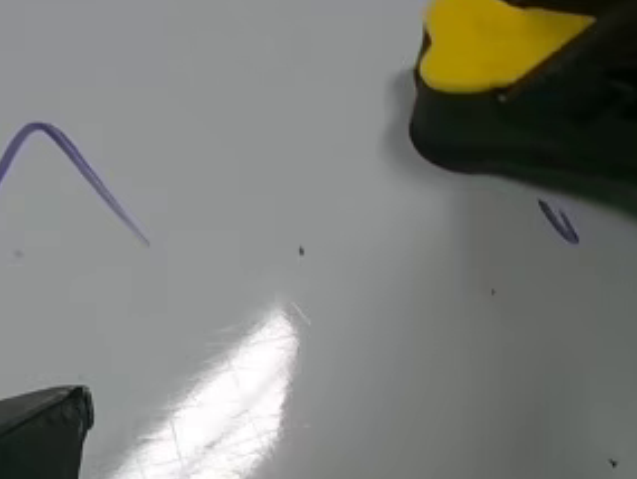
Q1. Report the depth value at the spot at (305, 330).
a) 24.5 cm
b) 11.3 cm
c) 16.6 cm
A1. c)

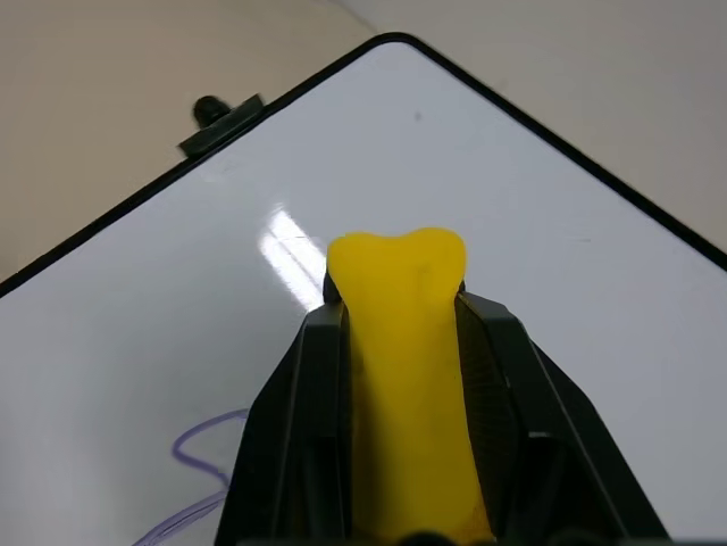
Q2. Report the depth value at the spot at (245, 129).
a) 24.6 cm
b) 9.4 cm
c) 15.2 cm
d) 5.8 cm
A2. c)

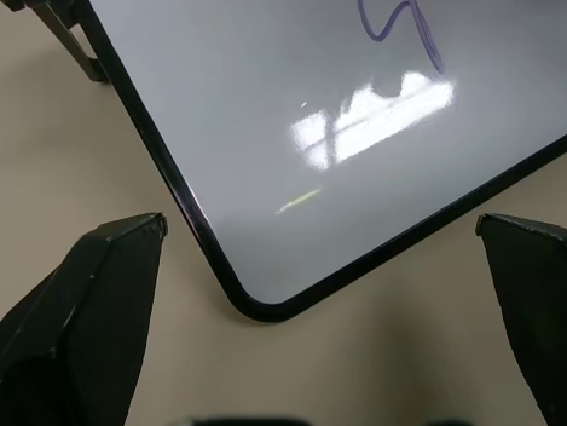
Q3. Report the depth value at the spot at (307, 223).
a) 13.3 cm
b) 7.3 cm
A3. a)

